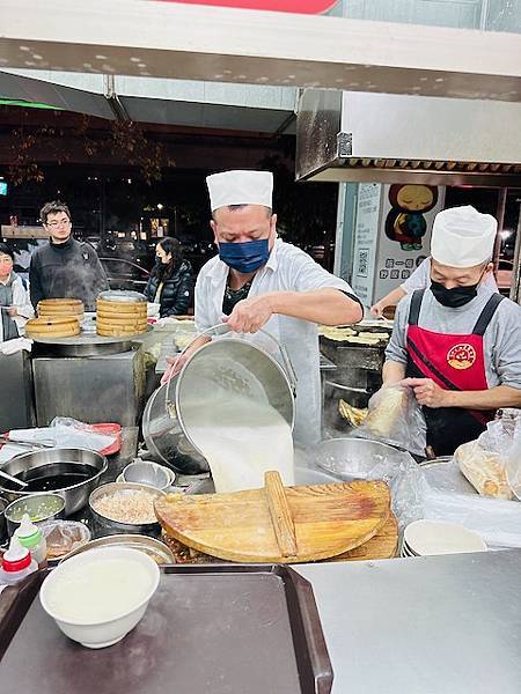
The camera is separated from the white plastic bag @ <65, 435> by 2.0 m.
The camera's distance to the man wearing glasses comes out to 3.9 m.
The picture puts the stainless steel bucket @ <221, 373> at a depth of 1.8 m.
